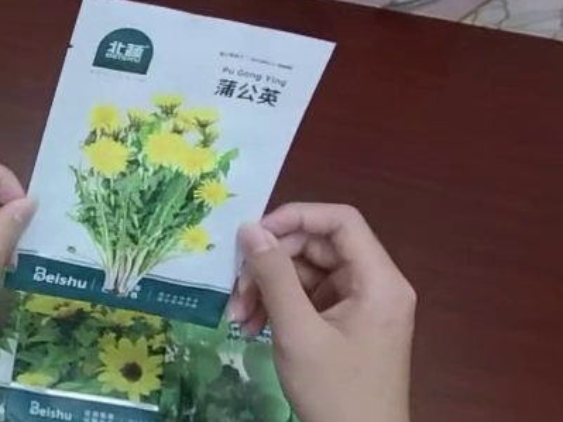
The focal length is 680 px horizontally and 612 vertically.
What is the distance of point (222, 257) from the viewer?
0.363 m

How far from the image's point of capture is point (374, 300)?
13.26 inches

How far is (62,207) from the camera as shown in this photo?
32.9 centimetres

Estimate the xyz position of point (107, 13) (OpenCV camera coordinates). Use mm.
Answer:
(-69, -93, 283)

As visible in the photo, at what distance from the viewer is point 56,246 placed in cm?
33.7

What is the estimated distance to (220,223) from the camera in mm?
354

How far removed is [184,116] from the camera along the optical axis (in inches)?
12.73

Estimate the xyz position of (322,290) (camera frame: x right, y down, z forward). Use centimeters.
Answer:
(1.8, 4.3, 37.7)

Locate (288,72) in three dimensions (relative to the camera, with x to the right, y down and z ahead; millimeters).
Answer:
(5, -69, 326)

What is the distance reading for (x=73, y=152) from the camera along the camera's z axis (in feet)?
1.035

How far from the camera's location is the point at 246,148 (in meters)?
0.338

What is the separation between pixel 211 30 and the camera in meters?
0.304
